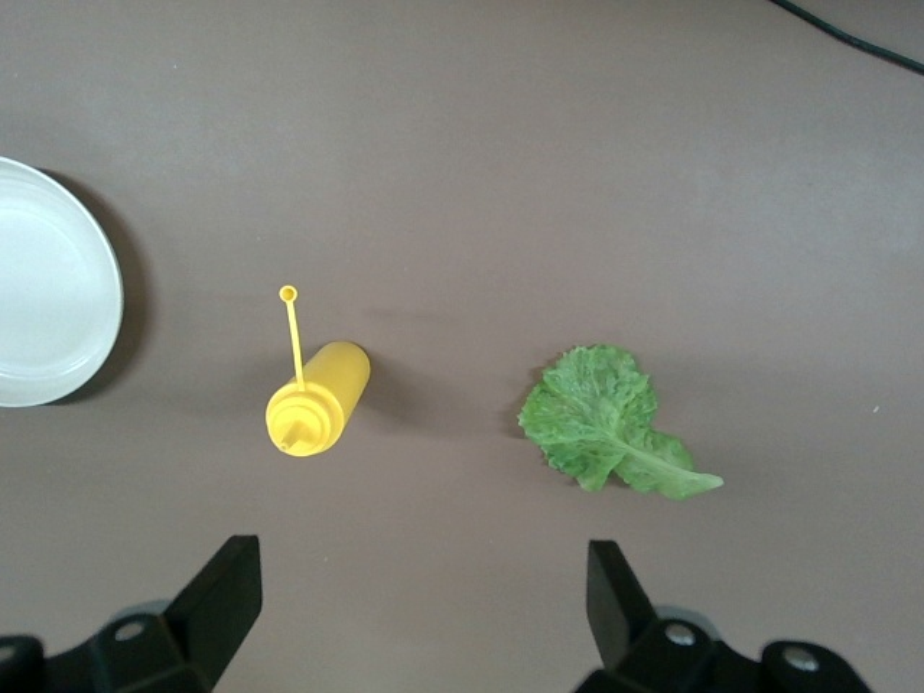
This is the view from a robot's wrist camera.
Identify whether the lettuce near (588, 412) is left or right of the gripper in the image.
right
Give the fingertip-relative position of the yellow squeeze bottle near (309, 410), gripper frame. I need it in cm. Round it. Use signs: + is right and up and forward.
[-8, +0, +17]
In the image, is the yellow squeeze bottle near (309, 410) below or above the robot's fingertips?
above
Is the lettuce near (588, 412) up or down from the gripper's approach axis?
down
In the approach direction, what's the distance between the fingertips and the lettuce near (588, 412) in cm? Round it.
30
